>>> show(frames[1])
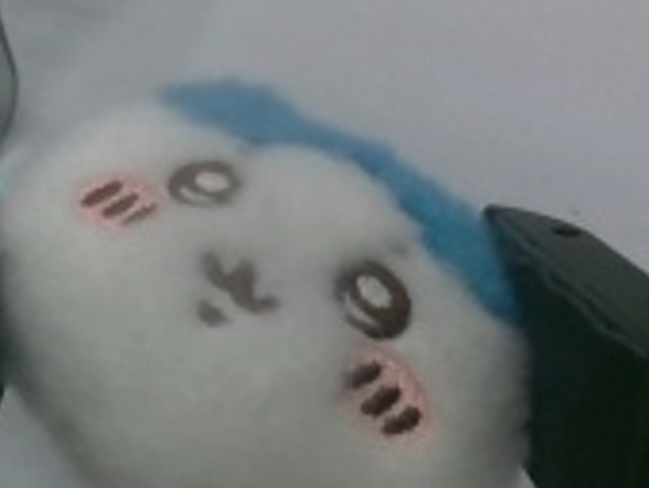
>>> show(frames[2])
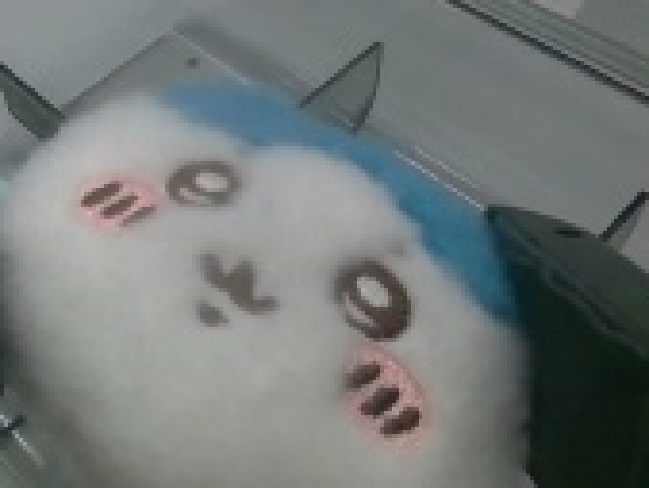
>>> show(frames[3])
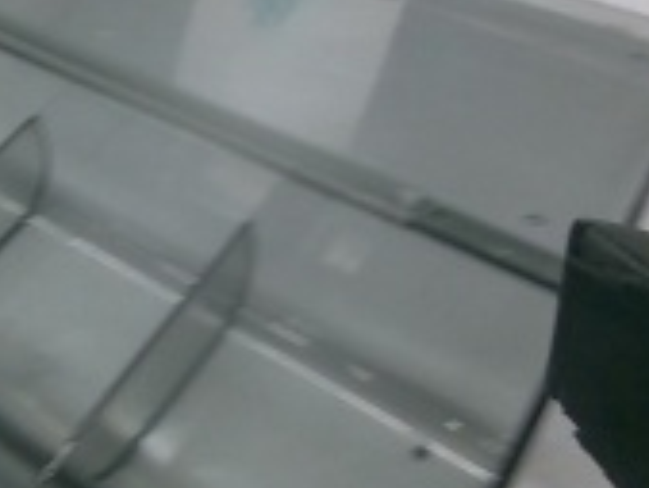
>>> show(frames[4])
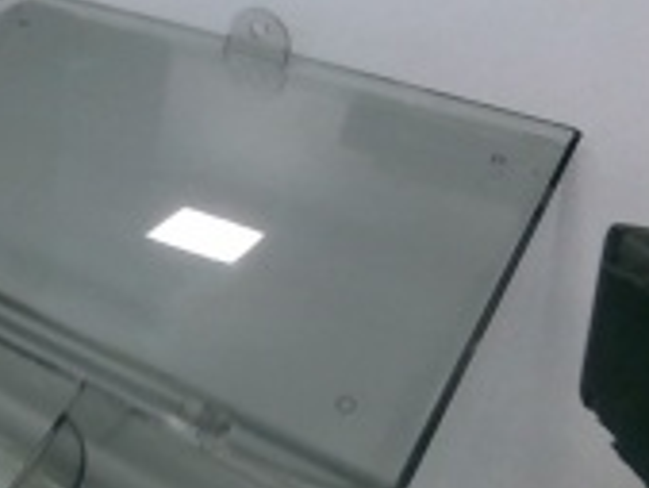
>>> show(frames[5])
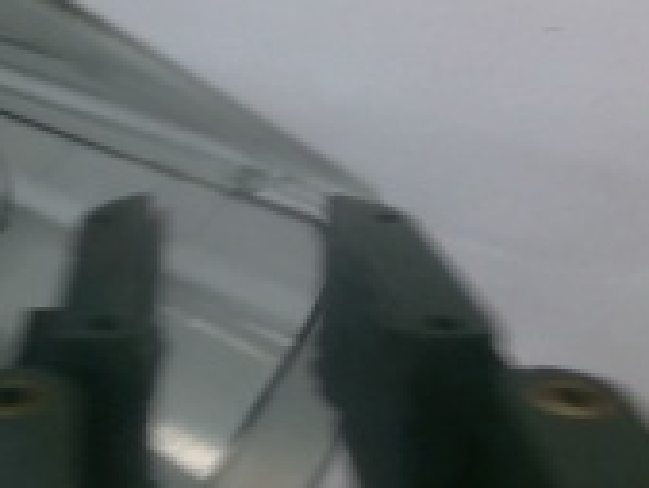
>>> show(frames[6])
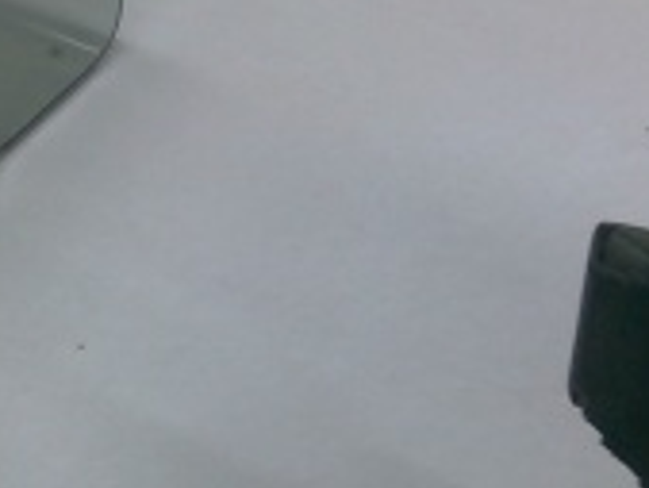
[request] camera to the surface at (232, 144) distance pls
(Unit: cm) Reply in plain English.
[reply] Relative to the camera, the surface at (232, 144) sits at a depth of 18.0 cm.
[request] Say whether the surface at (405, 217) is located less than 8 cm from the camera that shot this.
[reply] no
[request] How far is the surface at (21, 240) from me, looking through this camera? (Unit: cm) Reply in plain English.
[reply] The picture puts the surface at (21, 240) at a depth of 16.1 cm.
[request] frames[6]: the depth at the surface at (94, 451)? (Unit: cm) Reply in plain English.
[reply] Relative to the camera, the surface at (94, 451) sits at a depth of 13.5 cm.
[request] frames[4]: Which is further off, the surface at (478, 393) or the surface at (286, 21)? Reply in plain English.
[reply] Of the surface at (478, 393) and the surface at (286, 21), the one farther from the camera is the surface at (286, 21).
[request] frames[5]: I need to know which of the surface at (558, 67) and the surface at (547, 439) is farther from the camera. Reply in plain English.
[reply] Between the surface at (558, 67) and the surface at (547, 439), the more distant from the lens is the surface at (558, 67).
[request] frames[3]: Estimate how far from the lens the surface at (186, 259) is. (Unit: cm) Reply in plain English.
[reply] The surface at (186, 259) appears at a camera distance of 18.7 cm.
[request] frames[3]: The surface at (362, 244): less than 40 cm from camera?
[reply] yes
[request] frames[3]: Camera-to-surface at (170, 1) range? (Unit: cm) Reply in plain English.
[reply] The scene depth at the surface at (170, 1) is 24.8 cm.
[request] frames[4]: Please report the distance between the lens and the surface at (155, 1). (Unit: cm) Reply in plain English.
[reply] In camera coordinates, the surface at (155, 1) has a depth of 26.6 cm.
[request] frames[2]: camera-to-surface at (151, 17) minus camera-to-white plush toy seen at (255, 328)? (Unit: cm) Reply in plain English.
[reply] The surface at (151, 17) is farther from the camera than the white plush toy seen at (255, 328) by 12.9 cm.
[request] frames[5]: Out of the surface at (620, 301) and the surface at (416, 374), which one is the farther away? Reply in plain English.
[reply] For the surface at (620, 301) versus the surface at (416, 374), the deeper object is the surface at (620, 301).
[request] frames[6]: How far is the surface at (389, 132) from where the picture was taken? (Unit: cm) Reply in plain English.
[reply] The camera is separated from the surface at (389, 132) by 18.4 cm.
